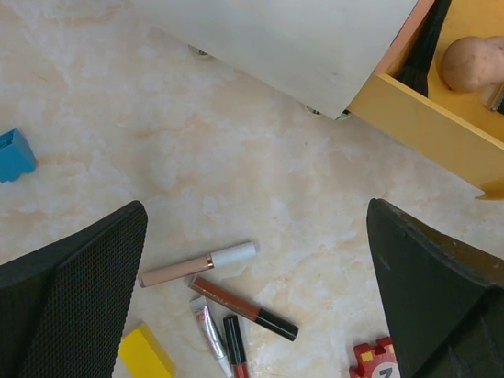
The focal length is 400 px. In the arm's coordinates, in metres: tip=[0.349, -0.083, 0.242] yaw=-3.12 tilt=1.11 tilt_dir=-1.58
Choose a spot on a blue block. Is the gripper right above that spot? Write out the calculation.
Blue block: at (7, 158)
Where the gripper would land: (244, 235)
Offset right in the image ≈ -0.208 m
Offset up in the image ≈ 0.063 m
Image right, in the arm's axes = (cos(yaw), sin(yaw)) = (cos(-3.12), sin(-3.12)) = (-1.000, -0.022)
Image up, in the arm's axes = (-sin(yaw), cos(yaw)) = (0.022, -1.000)
Move = offset right × image right + offset up × image up = -0.208 × (-1.000, -0.022) + 0.063 × (0.022, -1.000) = (0.209, -0.058) m
Goal = tip + move = (0.349, -0.083) + (0.209, -0.058) = (0.558, -0.141) m
Distance to move = √(0.209² + (-0.058)²) = 0.217 m
Lined up (within 0.02 m)? 0.217 ≥ 0.02, so no
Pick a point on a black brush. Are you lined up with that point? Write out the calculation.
Black brush: at (413, 74)
Where the gripper would land: (244, 235)
Offset right in the image ≈ 0.117 m
Offset up in the image ≈ 0.107 m
Image right, in the arm's axes = (cos(yaw), sin(yaw)) = (cos(-3.12), sin(-3.12)) = (-1.000, -0.022)
Image up, in the arm's axes = (-sin(yaw), cos(yaw)) = (0.022, -1.000)
Move = offset right × image right + offset up × image up = 0.117 × (-1.000, -0.022) + 0.107 × (0.022, -1.000) = (-0.115, -0.110) m
Goal = tip + move = (0.349, -0.083) + (-0.115, -0.110) = (0.234, -0.193) m
Distance to move = √((-0.115)² + (-0.110)²) = 0.159 m
Lined up (within 0.02 m)? 0.159 ≥ 0.02, so no
